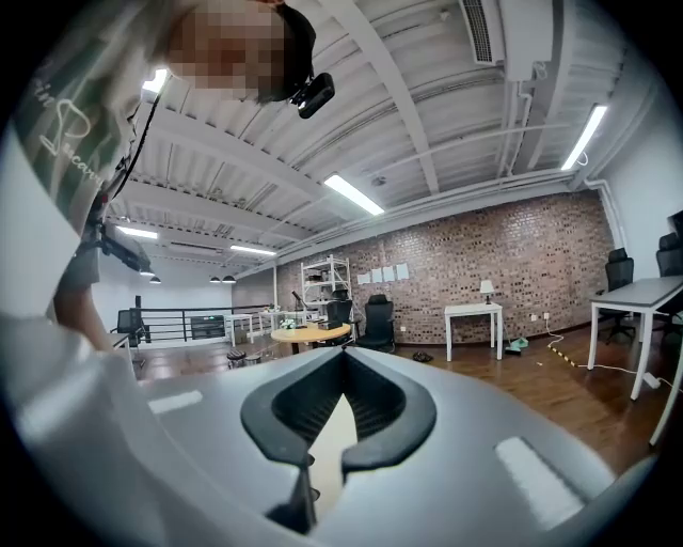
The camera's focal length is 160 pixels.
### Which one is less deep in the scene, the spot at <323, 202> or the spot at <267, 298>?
It's the spot at <323, 202>.

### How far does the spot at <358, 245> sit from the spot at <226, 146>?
About 299 cm apart.

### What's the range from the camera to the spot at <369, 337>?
I'd estimate 242 cm.

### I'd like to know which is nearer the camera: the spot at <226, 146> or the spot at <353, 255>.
The spot at <226, 146> is nearer.

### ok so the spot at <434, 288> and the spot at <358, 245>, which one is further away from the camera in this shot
The spot at <358, 245>, it's more distant.

